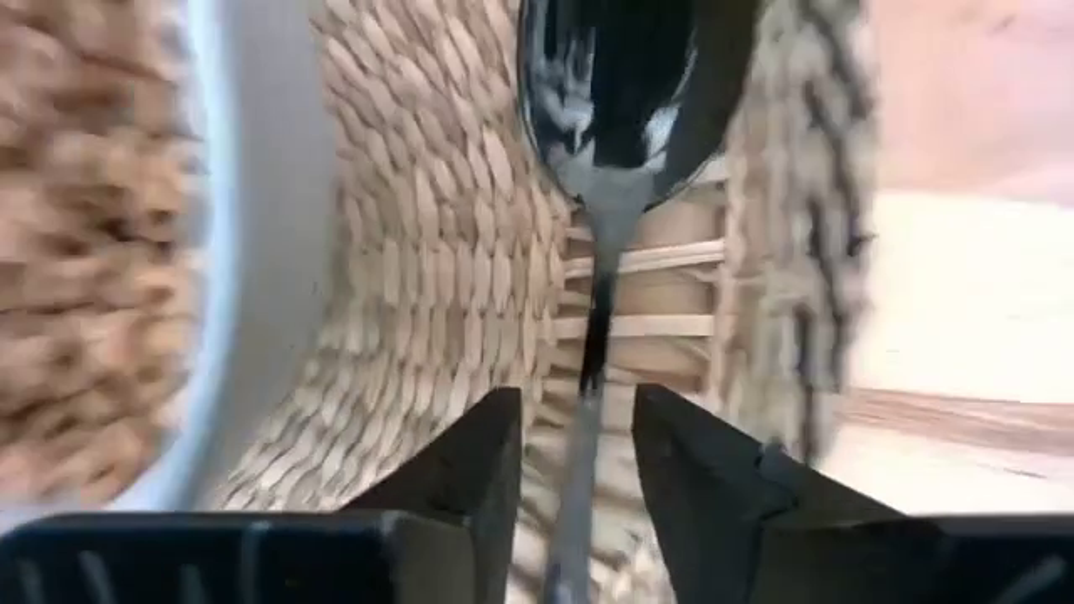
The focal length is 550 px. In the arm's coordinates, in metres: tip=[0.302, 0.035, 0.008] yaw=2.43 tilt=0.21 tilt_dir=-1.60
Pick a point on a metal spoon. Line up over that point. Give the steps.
Metal spoon: at (615, 101)
Where the gripper would land: (587, 376)
Offset right in the picture ≈ 0.004 m
Offset up in the picture ≈ 0.059 m
Picture right, in the arm's axes = (cos(yaw), sin(yaw)) = (cos(2.43), sin(2.43)) = (-0.757, 0.653)
Picture up, in the arm's axes = (-sin(yaw), cos(yaw)) = (-0.653, -0.757)
Move = offset right × picture right + offset up × picture up = 0.004 × (-0.757, 0.653) + 0.059 × (-0.653, -0.757) = (-0.042, -0.042) m
New position = tip + move = (0.302, 0.035) + (-0.042, -0.042) = (0.260, -0.007) m
Length of the move = √((-0.042)² + (-0.042)²) = 0.059 m
Lined up already (within 0.02 m)? 0.059 ≥ 0.02, so no
